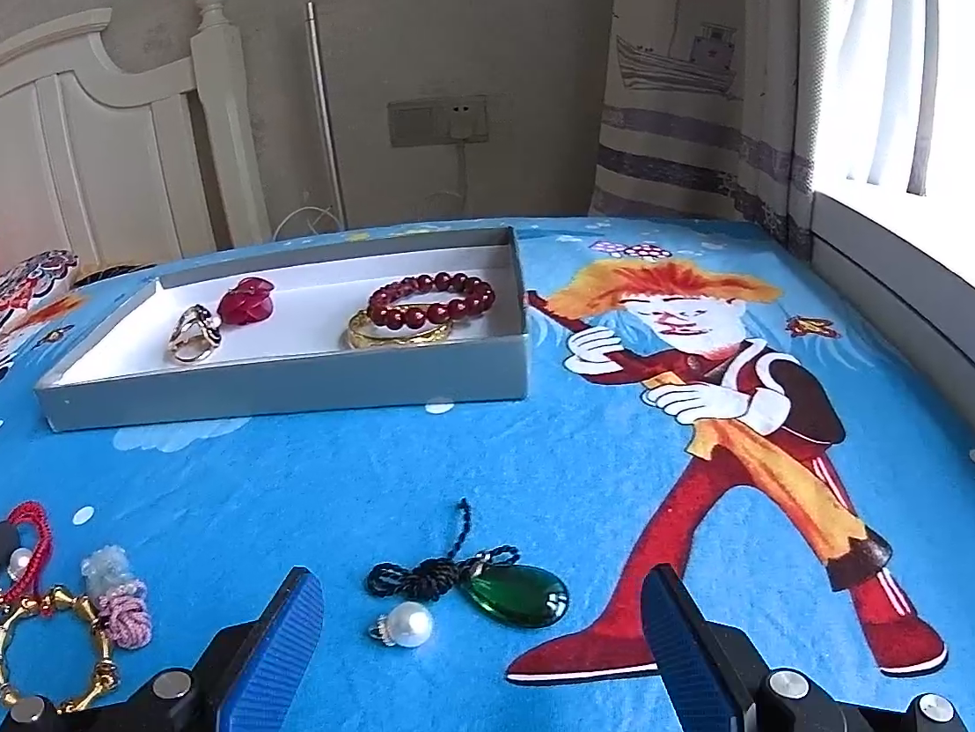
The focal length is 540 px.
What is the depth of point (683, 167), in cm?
57.8
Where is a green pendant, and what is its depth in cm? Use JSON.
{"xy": [516, 595], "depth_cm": 16.2}
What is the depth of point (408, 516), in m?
0.198
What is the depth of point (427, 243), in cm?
36.9
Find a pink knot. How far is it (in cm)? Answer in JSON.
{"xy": [120, 607], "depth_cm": 15.2}
